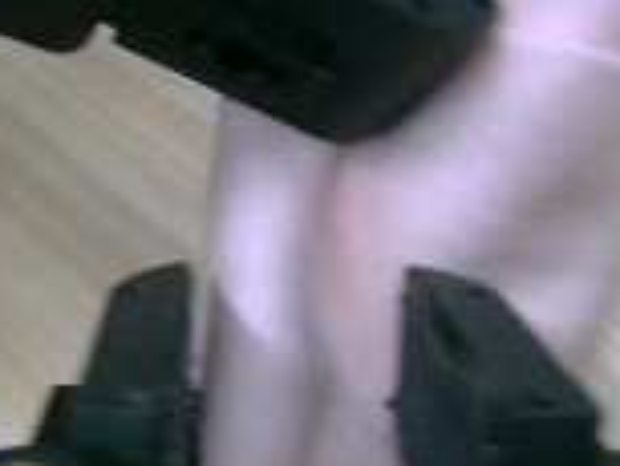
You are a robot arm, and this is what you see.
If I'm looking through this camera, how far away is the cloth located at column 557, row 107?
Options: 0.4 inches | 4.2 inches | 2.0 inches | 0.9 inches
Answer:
4.2 inches
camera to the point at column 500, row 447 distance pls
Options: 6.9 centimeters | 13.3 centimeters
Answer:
6.9 centimeters
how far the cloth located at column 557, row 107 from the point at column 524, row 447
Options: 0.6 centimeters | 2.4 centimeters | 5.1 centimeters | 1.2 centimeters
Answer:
5.1 centimeters
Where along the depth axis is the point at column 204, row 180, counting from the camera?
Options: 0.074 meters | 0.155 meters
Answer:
0.155 meters
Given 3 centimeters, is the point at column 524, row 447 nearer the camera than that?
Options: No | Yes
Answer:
No
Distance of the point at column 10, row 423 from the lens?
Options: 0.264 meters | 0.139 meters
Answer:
0.139 meters
